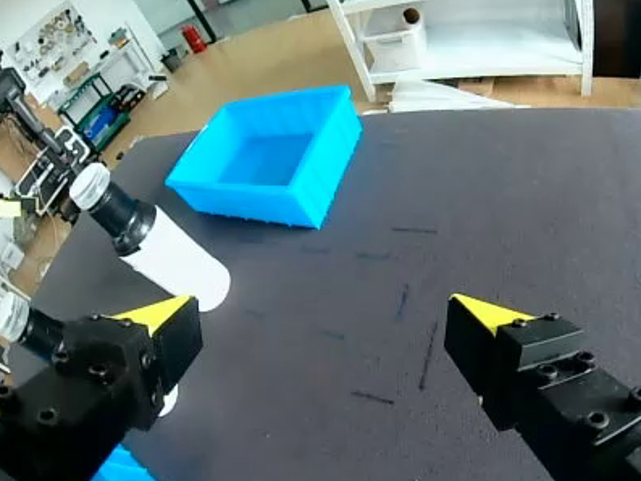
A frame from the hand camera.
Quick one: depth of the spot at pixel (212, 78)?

2969 millimetres

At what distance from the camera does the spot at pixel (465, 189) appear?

320 millimetres

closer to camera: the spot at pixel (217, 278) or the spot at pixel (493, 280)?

The spot at pixel (493, 280)

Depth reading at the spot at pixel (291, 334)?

317 millimetres

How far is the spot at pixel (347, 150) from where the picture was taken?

399 millimetres

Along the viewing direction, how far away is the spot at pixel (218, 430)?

283 millimetres

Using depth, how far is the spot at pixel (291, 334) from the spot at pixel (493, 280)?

188 millimetres

